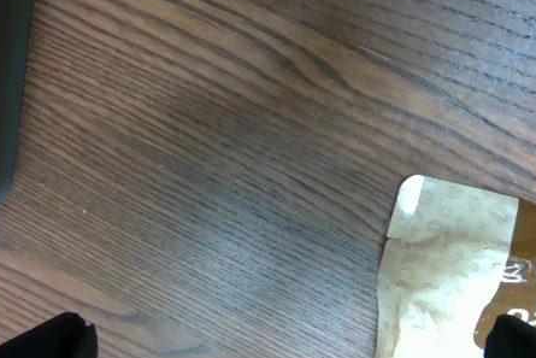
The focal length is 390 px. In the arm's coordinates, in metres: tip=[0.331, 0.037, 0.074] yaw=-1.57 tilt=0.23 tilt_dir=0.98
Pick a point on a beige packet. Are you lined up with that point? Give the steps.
Beige packet: pixel (490, 256)
Going straight down, the gripper lands at: (312, 218)
Error right in the image: about 0.069 m
Error up in the image: about -0.003 m
Image right, in the arm's axes = (cos(yaw), sin(yaw)) = (cos(-1.57), sin(-1.57)) = (0.001, -1.000)
Image up, in the arm's axes = (-sin(yaw), cos(yaw)) = (1.000, 0.001)
Move = error right * image right + error up * image up = 0.069 * (0.001, -1.000) + (-0.003) * (1.000, 0.001) = (-0.003, -0.069) m
Goal = tip + move = (0.331, 0.037) + (-0.003, -0.069) = (0.328, -0.032) m
Length of the move = sqrt((-0.003)^2 + (-0.069)^2) = 0.069 m
Lined up (within 0.02 m)? 0.069 >= 0.02, so no
